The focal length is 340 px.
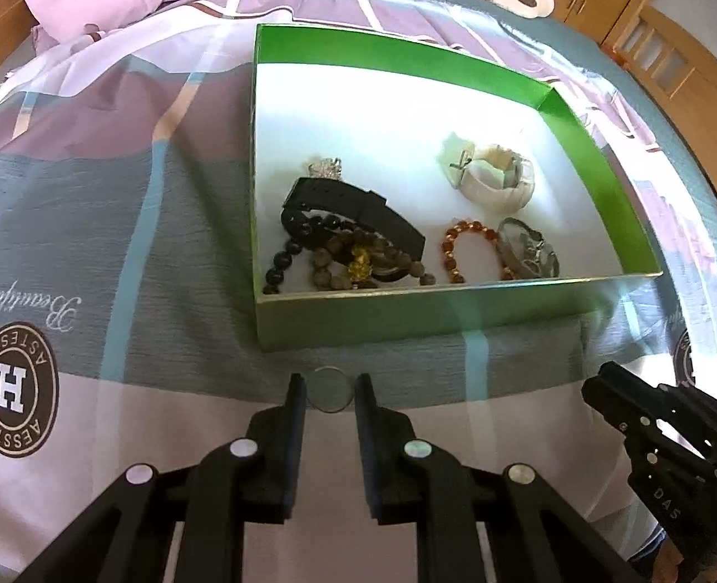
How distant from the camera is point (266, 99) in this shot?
233 mm

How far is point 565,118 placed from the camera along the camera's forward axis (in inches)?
9.72

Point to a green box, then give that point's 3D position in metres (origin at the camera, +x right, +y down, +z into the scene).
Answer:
(384, 321), at (0.011, 0.013, 0.144)

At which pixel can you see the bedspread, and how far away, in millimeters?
(50, 222), 156 millimeters

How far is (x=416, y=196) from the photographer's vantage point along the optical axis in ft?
0.760

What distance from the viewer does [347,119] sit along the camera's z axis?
24.9cm

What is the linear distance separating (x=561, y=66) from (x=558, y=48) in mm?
221

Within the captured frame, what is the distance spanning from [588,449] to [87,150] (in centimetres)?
43.5

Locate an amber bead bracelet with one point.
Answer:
[462,244]

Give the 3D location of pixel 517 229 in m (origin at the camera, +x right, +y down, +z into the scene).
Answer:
(0.124, -0.048, 0.244)

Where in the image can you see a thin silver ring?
[328, 389]

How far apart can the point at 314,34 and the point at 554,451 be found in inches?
12.90

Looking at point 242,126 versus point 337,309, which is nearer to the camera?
point 337,309

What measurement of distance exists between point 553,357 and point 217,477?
0.223 metres

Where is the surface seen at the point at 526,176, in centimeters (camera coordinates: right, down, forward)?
(12.5, -8.4, 22.0)

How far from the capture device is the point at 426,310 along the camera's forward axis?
0.451 ft

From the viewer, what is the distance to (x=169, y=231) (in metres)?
0.176

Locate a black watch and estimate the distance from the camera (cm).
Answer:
[355,211], 15.9 cm

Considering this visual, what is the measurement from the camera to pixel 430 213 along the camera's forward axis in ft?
0.749

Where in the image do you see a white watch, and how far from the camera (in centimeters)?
(495, 177), 26.6 centimeters

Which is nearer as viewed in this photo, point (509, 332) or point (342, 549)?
point (342, 549)

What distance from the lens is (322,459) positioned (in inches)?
5.97

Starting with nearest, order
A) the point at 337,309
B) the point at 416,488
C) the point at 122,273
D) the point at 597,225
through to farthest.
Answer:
the point at 416,488 < the point at 337,309 < the point at 122,273 < the point at 597,225
